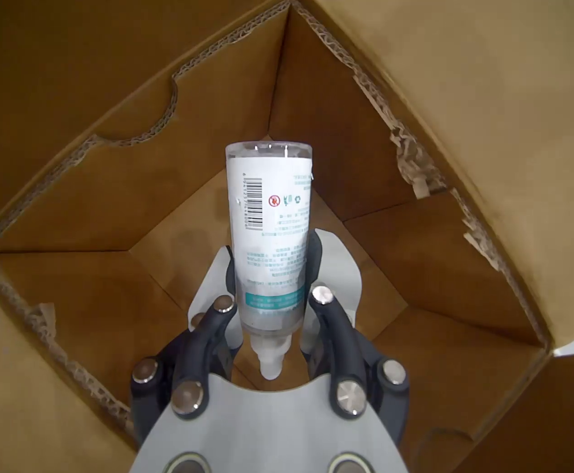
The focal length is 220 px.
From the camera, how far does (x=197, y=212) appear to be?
26.0 cm

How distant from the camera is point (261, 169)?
0.087m

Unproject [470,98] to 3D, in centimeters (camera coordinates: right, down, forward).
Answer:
(11.5, -8.6, 13.0)

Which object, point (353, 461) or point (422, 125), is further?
point (422, 125)

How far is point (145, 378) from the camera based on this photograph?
0.064 m

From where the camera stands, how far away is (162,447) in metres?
0.053

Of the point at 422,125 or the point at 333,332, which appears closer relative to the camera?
the point at 333,332

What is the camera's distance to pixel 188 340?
7.1 cm

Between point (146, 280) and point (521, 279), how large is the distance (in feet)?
1.077

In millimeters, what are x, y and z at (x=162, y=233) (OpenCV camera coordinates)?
(-146, -2, 253)

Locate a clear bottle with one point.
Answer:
[270,224]

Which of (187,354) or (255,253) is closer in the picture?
(187,354)

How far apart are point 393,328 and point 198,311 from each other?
27.6 cm

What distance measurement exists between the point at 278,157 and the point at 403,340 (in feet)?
0.879

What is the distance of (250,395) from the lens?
60mm

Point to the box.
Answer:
(110,180)

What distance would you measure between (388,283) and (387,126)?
0.717 ft

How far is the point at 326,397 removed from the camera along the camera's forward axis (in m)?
0.061

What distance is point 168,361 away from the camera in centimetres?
7.2
